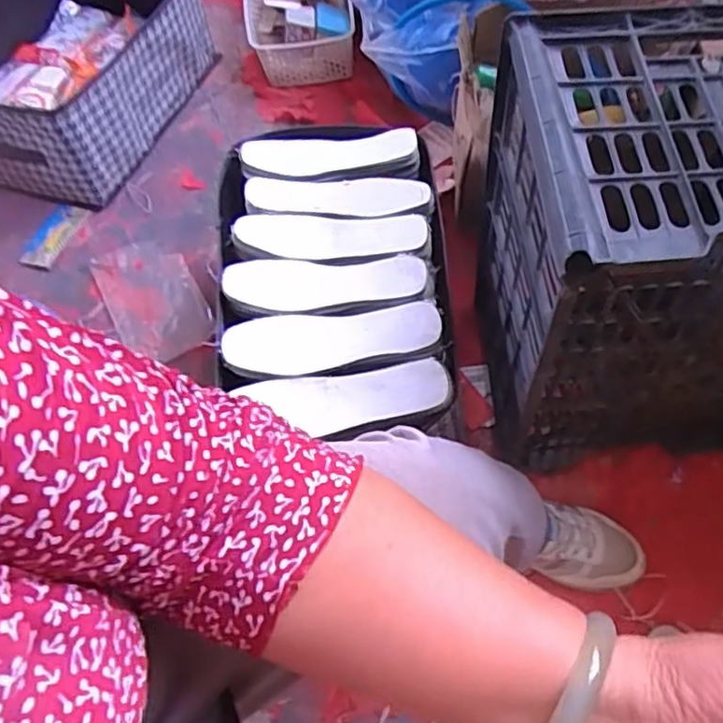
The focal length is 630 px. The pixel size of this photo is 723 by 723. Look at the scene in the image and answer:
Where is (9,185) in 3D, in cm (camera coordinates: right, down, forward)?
(-58.8, -30.2, 117.4)

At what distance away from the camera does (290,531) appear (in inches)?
11.67

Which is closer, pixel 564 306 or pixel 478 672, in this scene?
pixel 478 672

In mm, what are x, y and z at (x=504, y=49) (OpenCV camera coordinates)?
(131, -280, 548)

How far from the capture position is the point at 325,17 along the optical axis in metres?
1.205

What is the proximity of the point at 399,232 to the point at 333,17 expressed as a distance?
64.3 centimetres

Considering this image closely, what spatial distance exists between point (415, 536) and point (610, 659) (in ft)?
0.339

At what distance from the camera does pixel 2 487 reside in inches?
8.84

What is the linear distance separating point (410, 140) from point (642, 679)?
2.409ft

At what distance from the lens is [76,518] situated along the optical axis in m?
0.250

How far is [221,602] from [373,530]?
0.074 m

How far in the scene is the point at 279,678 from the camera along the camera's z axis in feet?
1.306

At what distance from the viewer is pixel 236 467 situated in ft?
0.990

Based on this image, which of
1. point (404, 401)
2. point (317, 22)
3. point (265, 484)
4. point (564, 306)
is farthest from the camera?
point (317, 22)

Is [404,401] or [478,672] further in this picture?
[404,401]

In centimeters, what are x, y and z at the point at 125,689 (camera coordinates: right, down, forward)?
(-9.5, 13.6, 28.4)

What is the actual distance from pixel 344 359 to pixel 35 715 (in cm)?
49.5

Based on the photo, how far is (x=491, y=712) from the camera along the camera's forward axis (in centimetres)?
27.4

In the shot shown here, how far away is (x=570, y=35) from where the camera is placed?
1.720ft

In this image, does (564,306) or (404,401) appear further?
(404,401)

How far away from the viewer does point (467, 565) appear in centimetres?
29.4

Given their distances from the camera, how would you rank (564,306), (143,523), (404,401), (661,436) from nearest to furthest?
(143,523) < (564,306) < (404,401) < (661,436)

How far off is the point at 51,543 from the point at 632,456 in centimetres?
73.8
